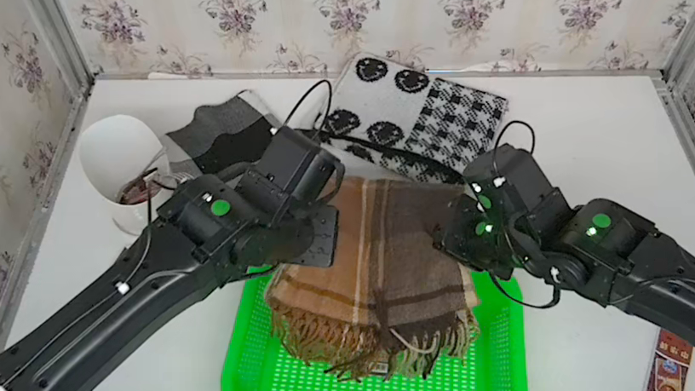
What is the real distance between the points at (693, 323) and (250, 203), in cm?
36.3
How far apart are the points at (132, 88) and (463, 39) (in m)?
0.67
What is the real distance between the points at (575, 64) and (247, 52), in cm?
66.3
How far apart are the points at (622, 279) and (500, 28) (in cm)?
77.5
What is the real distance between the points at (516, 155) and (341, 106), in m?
0.58
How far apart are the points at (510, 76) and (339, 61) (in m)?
0.35
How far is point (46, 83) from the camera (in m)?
1.15
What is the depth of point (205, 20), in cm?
117.3
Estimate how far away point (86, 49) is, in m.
1.22
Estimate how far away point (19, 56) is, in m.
1.07
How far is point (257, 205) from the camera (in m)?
0.56
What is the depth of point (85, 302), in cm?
44.9
